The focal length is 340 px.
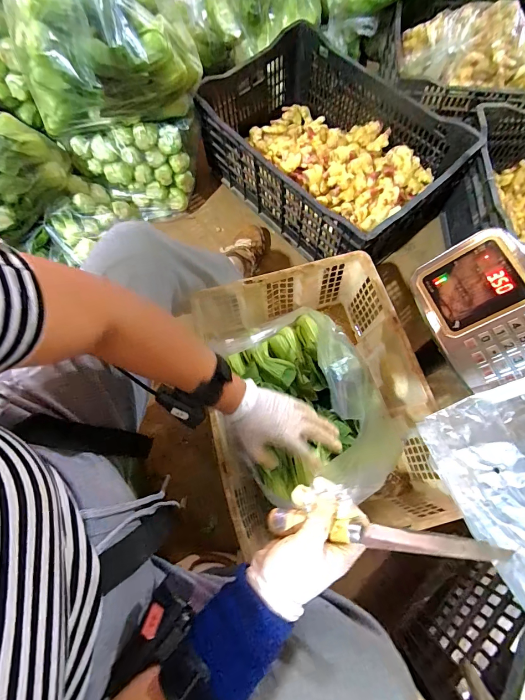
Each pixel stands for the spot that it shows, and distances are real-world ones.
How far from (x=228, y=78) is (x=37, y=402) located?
0.920 metres

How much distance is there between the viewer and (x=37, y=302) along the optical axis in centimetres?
24.0

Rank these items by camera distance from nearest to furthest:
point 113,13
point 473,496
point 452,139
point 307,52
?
point 473,496 < point 113,13 < point 452,139 < point 307,52

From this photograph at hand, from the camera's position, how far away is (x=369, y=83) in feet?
2.910

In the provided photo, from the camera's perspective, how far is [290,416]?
47.4cm

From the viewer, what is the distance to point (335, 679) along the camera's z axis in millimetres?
295

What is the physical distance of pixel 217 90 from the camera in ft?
2.931

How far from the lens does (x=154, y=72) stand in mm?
693

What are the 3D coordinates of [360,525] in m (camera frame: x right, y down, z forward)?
(0.088, 0.157, 0.305)

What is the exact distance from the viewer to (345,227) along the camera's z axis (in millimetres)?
712

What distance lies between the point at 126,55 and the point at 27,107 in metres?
0.458

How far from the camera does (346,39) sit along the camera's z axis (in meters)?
1.041

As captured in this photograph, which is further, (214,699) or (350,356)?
(350,356)

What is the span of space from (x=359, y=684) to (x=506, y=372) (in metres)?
0.405

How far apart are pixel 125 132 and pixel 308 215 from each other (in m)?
0.466

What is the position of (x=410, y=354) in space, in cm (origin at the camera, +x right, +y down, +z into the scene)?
(25.0, 0.7, 57.5)

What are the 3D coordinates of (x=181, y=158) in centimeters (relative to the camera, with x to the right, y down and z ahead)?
(-20.6, -48.5, 86.2)

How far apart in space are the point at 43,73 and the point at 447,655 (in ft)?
3.866

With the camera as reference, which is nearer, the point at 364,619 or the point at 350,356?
the point at 364,619

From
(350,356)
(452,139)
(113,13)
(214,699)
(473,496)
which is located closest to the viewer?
(214,699)

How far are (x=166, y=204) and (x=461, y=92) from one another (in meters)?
0.792

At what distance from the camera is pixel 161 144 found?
82.4 centimetres

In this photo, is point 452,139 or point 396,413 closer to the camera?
point 396,413
